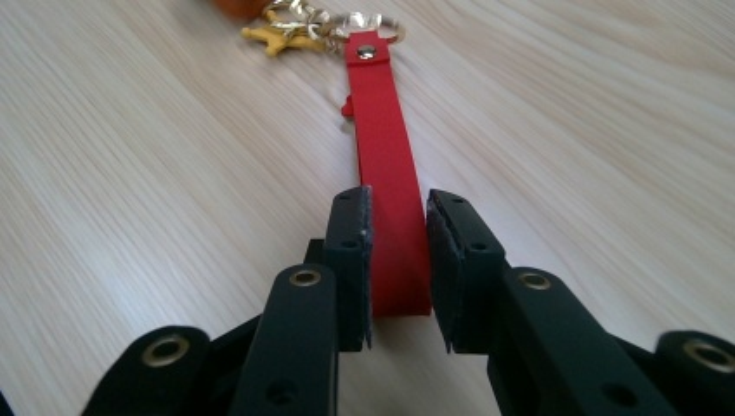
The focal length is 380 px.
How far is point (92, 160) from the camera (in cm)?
12.7
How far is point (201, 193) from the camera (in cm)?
12.3
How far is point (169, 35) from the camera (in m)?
0.150
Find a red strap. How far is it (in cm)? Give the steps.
Pixel: (394, 200)
Edge pixels: (361, 178), (414, 170)
Apparent size = √((414 - 361)² + (178 - 170)²) = 54 px
Real size ≈ 1.5 cm
Depth = focal length · real size / apparent size = 380 · 1.5 / 54 = 10.6 cm
